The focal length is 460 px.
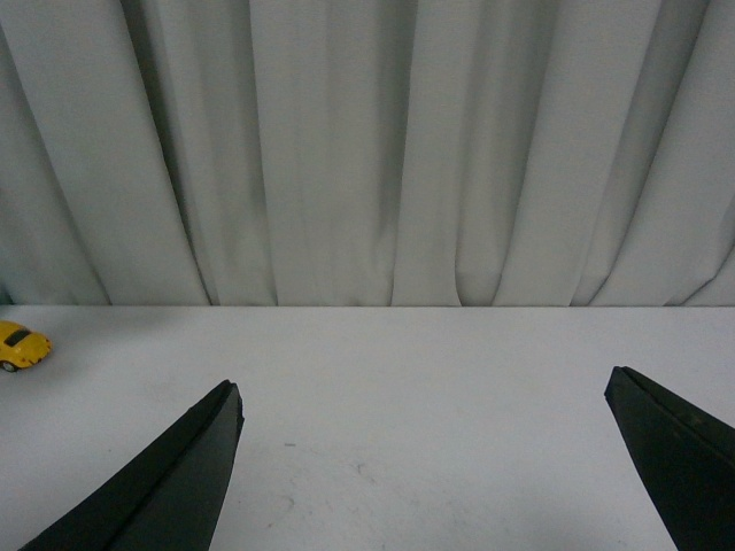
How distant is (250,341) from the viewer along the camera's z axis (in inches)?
21.00

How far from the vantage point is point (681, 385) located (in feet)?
1.51

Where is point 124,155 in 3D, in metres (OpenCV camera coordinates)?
(-0.247, -0.127, 0.460)

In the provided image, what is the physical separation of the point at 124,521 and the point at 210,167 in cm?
44.8

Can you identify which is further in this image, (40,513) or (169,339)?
(169,339)

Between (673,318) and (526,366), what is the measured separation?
220 mm

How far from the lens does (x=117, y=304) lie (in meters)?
0.60

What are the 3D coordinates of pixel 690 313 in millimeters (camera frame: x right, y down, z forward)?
(401, 41, 562)

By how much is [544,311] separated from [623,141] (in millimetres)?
220

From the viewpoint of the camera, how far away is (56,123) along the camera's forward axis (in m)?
0.44

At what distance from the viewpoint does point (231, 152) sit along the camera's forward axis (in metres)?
0.47

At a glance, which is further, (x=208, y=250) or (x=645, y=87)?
(x=208, y=250)

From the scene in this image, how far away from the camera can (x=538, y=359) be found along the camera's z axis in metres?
0.50

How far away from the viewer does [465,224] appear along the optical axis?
19.65 inches

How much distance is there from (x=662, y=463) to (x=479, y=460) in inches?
12.95

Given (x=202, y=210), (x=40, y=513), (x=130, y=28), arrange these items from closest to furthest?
(x=40, y=513) < (x=130, y=28) < (x=202, y=210)

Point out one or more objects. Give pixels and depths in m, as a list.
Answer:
- toy (22, 344): 0.482 m

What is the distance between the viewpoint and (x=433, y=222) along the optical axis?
485 millimetres
